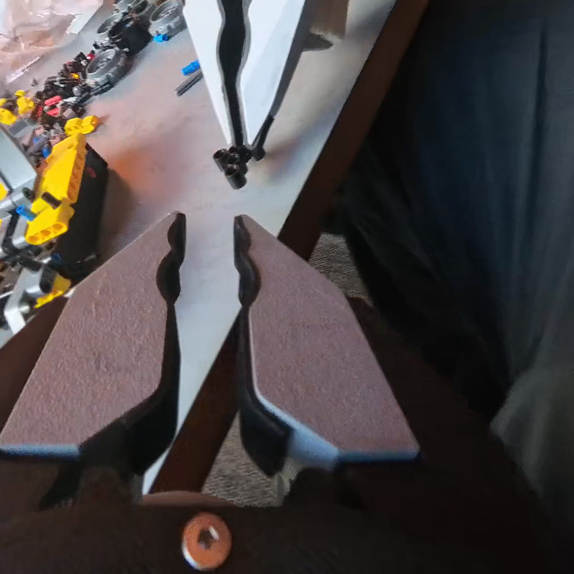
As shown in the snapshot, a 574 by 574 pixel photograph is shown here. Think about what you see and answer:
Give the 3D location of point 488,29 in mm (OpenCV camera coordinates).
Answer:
(111, -150, 252)

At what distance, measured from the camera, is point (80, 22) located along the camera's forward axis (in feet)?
1.253

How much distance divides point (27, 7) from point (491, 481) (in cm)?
54.9

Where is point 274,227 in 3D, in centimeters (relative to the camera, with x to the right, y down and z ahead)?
(-0.8, -2.5, 17.1)

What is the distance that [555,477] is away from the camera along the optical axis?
157mm

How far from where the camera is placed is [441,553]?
0.185 ft

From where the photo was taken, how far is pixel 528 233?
9.17 inches

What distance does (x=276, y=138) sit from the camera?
0.199 meters

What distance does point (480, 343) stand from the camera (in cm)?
27.9

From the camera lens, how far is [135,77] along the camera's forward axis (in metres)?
0.293

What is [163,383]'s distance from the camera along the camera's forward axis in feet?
0.238

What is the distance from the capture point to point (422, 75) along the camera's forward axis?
267mm

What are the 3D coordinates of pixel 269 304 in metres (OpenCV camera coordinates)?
(-0.005, 0.004, 0.094)
